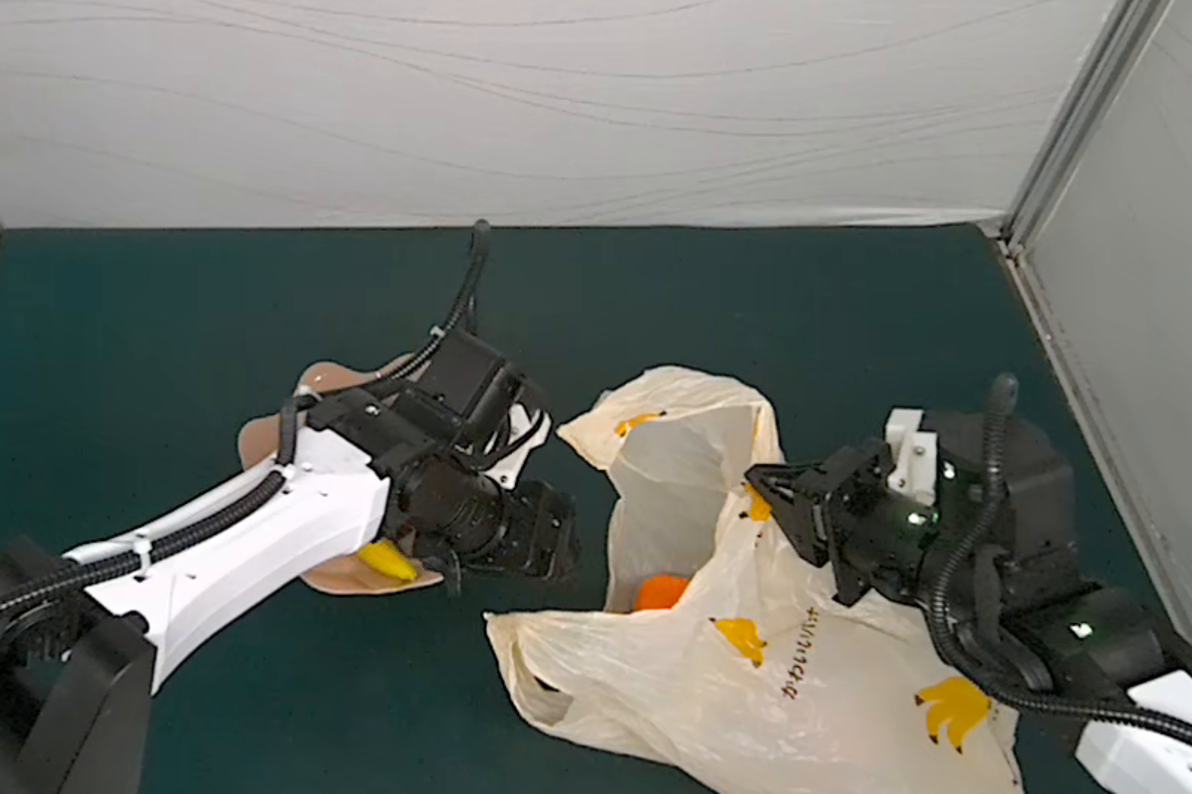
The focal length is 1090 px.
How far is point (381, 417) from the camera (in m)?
0.65
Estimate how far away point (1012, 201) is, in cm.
125.9
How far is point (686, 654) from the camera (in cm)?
71.8
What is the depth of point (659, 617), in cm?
72.2
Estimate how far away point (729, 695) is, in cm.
73.1
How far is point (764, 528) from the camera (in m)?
0.75
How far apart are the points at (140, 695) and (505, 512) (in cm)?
34.9
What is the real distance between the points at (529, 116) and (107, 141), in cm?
45.7
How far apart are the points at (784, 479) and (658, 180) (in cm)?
51.8
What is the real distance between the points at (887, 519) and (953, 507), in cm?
7.2
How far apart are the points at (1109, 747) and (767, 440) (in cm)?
30.6
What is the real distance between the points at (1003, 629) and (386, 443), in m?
0.35
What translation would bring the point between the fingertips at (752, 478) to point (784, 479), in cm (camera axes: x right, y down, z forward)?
1.8, -0.2, -2.1
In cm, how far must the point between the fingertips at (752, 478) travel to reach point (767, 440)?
2.9
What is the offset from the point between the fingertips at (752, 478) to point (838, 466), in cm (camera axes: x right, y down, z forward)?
3.1, -2.0, -9.2
